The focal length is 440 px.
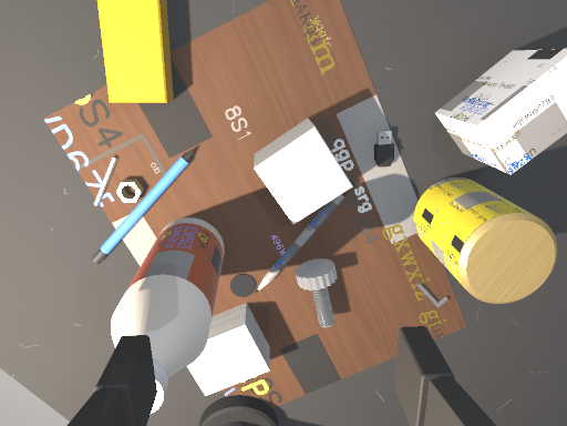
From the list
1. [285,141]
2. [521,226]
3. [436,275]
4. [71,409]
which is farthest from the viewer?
[71,409]

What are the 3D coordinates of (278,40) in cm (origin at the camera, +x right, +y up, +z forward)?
(-0.4, 14.4, 36.8)

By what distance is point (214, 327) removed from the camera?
1.402ft

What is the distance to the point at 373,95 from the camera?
386 mm

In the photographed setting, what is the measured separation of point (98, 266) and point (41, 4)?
0.758 ft

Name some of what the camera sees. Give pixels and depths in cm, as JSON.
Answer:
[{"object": "bolt", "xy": [317, 282], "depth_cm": 40.1}, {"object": "plug", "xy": [384, 149], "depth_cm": 39.2}, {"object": "can", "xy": [485, 240], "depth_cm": 31.5}, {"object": "bottle", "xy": [173, 297], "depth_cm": 28.3}, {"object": "block", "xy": [300, 171], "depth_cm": 34.6}, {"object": "pen", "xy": [302, 239], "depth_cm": 41.7}]

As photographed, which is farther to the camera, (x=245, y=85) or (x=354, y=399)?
(x=354, y=399)

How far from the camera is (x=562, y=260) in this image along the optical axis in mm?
449

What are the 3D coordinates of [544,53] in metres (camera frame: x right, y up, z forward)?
(0.196, 0.119, 0.330)

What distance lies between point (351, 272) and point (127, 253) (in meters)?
0.22

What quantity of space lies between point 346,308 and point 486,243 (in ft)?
0.59

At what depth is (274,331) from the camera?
0.46 metres

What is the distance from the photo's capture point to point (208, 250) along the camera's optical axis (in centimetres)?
37.0

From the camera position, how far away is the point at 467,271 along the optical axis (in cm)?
32.2

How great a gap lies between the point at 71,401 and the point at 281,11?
448 mm

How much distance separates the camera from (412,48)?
37.5cm

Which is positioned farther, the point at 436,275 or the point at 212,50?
the point at 436,275

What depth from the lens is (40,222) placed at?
1.344 feet
